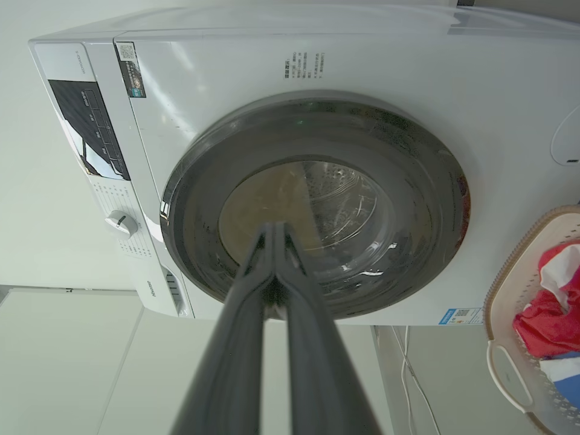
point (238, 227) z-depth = 54 cm
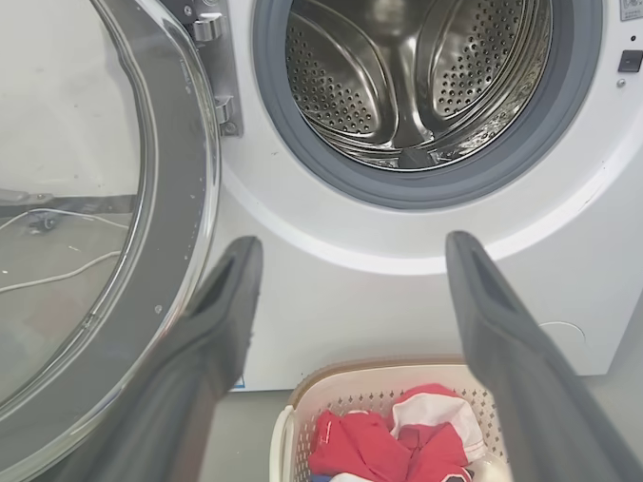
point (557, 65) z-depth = 45 cm
